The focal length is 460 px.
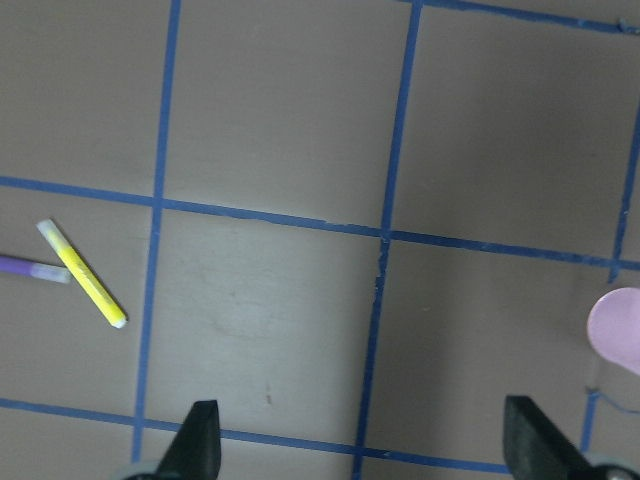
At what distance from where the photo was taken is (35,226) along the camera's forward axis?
49.8 cm

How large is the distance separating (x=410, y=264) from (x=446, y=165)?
107mm

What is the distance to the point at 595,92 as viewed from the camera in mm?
453

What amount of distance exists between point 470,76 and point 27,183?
1.552ft

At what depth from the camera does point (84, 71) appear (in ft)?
1.573

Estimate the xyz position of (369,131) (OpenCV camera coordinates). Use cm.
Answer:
(4.6, -10.9, 46.9)

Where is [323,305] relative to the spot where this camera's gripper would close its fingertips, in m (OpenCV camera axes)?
(-0.013, 0.011, 0.327)

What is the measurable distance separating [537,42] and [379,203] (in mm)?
219

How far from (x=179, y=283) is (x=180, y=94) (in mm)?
197

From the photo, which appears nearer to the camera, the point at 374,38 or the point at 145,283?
the point at 374,38

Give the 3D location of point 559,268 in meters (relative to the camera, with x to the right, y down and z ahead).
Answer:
(0.239, 0.030, 0.471)

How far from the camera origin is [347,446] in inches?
19.61

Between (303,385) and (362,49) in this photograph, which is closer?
(362,49)

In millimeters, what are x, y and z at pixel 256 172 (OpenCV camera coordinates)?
(-70, -69, 479)

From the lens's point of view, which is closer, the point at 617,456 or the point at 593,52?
the point at 593,52

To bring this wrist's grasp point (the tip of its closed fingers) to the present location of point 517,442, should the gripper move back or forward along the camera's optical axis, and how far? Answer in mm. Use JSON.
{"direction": "back", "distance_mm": 25}

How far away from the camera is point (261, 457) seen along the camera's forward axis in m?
0.506

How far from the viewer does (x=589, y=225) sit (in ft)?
1.526

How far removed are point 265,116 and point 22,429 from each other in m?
0.442

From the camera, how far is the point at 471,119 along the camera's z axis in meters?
0.462

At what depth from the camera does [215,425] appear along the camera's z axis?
0.456 feet

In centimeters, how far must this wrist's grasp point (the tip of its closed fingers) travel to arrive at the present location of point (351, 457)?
38.2

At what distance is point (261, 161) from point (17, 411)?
0.392 metres

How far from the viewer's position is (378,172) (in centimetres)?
47.2

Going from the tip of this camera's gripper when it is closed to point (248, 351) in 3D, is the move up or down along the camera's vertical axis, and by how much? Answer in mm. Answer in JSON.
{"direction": "down", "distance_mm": 62}
